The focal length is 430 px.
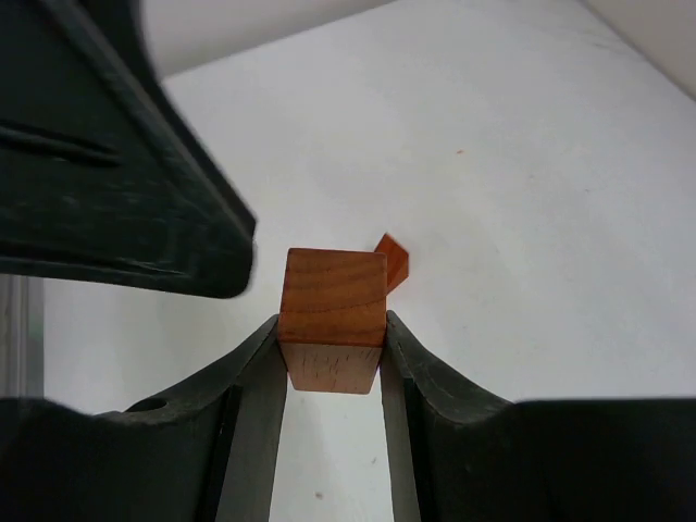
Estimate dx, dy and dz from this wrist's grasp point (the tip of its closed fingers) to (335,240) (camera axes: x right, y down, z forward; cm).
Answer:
(-0.8, -4.1, 25.2)

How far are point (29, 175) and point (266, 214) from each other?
0.354 meters

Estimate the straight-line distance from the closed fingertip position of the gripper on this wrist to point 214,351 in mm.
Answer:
251

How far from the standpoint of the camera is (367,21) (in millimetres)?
541

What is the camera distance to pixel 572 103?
44.1 cm

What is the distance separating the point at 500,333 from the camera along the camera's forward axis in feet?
1.128

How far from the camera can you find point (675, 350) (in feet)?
1.055

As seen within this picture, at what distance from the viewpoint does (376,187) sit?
42.3cm

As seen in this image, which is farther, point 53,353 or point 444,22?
point 444,22

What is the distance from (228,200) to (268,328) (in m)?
0.050

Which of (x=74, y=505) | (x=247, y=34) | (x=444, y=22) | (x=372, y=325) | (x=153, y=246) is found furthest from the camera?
(x=247, y=34)

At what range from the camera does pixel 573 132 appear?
425 millimetres

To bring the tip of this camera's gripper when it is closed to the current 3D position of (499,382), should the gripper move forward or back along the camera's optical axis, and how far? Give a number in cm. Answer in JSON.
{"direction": "forward", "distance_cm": 17.8}

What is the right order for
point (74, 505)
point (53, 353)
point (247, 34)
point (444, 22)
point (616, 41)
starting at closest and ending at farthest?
point (74, 505), point (53, 353), point (616, 41), point (444, 22), point (247, 34)

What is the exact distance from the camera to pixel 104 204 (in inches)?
3.05

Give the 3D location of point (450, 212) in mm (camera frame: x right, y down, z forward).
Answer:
(93, -48, 400)

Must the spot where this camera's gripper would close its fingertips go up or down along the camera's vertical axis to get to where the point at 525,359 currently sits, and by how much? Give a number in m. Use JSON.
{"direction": "down", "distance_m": 0.055}

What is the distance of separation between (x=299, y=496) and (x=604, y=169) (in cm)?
38.8

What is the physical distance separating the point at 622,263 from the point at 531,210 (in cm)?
8.7

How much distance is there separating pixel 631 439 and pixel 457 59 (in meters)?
0.532

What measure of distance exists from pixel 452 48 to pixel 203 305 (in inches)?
15.74

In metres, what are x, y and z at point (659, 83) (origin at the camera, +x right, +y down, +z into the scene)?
(0.320, -0.187, 0.439)

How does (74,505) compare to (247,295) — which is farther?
(247,295)

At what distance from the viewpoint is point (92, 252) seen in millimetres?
79

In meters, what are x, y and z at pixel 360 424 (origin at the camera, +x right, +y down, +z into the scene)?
(0.008, 0.122, 0.326)

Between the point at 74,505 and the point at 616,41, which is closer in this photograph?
the point at 74,505

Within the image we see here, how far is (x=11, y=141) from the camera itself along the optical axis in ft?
0.230
